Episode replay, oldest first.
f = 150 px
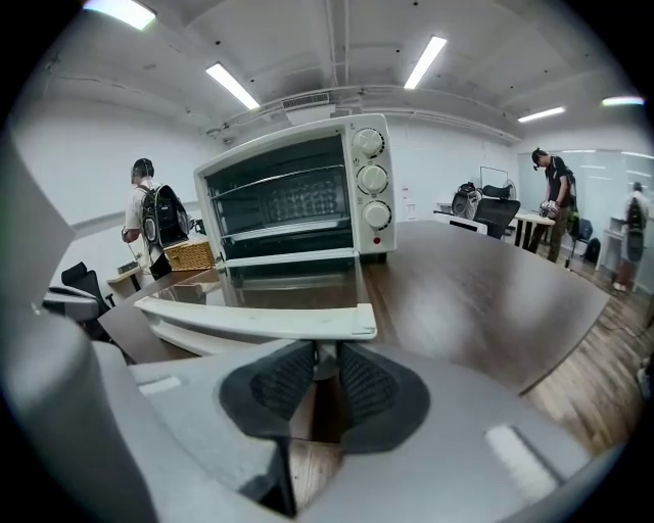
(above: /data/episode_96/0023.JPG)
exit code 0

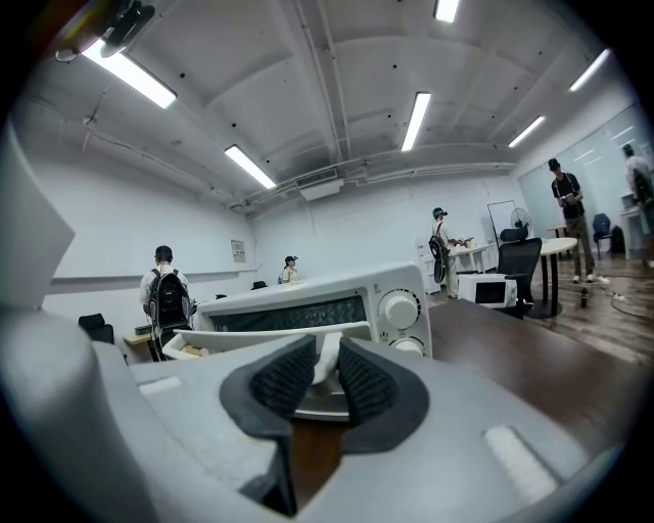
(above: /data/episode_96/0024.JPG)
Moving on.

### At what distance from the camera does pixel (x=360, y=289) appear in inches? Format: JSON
{"value_in": 7.5}

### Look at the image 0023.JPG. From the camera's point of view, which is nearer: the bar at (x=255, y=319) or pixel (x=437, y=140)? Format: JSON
{"value": "bar at (x=255, y=319)"}

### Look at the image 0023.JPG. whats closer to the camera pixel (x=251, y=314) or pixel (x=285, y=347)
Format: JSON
{"value": "pixel (x=285, y=347)"}

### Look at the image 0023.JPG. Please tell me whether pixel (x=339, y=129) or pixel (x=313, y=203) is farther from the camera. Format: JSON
{"value": "pixel (x=313, y=203)"}

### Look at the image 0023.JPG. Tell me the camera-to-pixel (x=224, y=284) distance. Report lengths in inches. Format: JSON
{"value_in": 10.2}

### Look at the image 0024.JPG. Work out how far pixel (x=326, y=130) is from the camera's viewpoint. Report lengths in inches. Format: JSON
{"value_in": 88.0}

